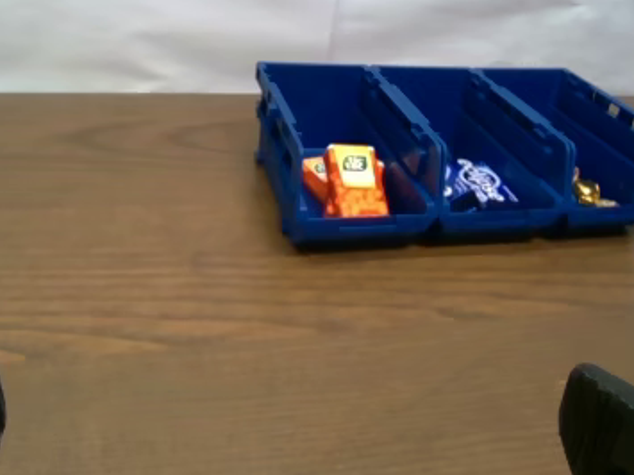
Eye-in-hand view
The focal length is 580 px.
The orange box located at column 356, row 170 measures 3.9cm across.
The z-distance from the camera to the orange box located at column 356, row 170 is 41.3cm.
